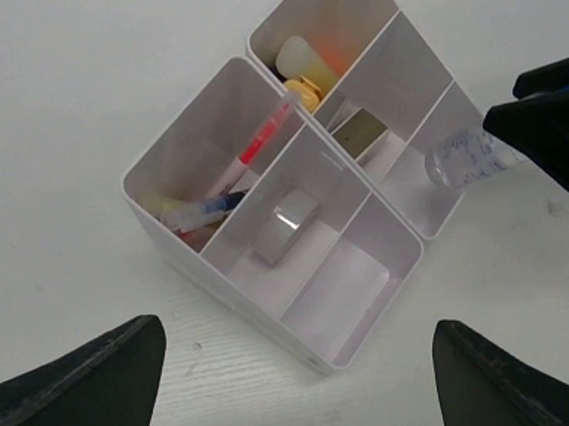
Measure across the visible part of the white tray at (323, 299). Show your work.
Actual size ≈ 15.6 cm
Opposite edges: (222, 68), (422, 250)
Size in the image = √((422 − 222)² + (250 − 68)²) = 270 px
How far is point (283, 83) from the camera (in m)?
0.317
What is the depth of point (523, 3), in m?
0.494
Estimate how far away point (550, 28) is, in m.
0.492
